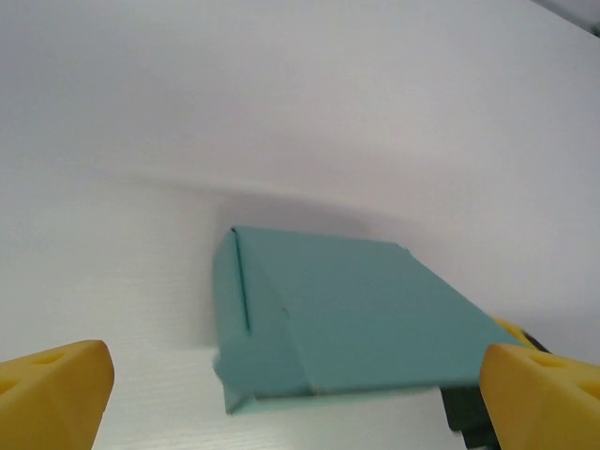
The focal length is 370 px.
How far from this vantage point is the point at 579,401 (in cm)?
6.6

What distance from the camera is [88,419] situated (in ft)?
0.29

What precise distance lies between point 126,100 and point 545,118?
1.799ft

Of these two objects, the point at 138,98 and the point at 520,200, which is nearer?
the point at 138,98

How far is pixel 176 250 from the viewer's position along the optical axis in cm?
25.6

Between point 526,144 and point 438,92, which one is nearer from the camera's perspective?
point 438,92

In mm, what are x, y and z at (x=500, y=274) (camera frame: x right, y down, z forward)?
(237, 57, 426)

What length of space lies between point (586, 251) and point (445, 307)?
0.44 m

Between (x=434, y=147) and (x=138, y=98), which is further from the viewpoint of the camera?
(x=434, y=147)

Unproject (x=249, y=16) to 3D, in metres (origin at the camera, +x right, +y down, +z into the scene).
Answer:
(-0.040, -0.177, 0.309)

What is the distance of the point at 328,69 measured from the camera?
0.34 meters

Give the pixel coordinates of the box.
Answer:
(356, 319)

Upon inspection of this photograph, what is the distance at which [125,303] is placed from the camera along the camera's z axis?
23.6 cm

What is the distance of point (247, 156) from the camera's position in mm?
292

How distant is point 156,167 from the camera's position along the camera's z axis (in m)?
0.26

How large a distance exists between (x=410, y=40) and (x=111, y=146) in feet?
1.09

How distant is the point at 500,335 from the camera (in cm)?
21.9

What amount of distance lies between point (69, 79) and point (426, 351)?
10.62 inches
